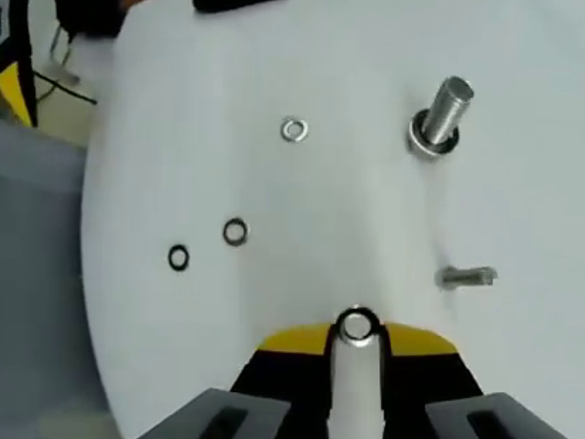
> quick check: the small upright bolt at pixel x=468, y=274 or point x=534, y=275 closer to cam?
The small upright bolt at pixel x=468, y=274
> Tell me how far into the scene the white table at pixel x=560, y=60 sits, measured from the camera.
18.5 centimetres
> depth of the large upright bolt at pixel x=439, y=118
14.6 centimetres
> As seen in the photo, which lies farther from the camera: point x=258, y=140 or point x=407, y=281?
Point x=258, y=140
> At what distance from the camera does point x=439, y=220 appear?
17.7 centimetres
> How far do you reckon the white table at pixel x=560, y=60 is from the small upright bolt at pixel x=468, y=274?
27.3 centimetres
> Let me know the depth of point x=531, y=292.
15.4 centimetres
